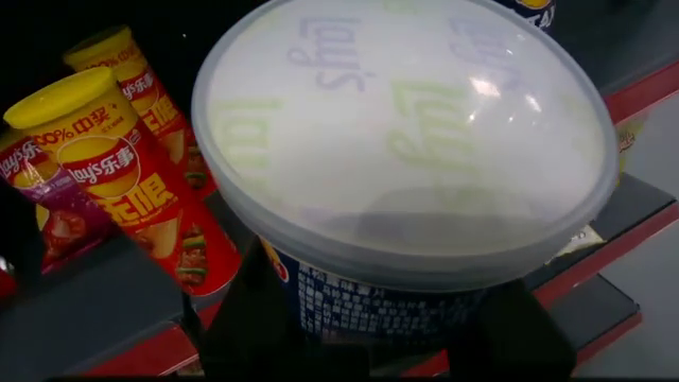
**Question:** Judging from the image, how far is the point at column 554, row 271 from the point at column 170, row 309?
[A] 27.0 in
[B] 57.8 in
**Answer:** [A]

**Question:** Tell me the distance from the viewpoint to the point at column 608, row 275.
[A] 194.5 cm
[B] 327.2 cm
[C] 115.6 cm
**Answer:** [C]

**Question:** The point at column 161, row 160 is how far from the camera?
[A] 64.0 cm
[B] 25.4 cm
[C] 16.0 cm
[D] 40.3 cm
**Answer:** [B]

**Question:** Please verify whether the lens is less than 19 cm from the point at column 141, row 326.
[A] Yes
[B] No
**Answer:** [B]

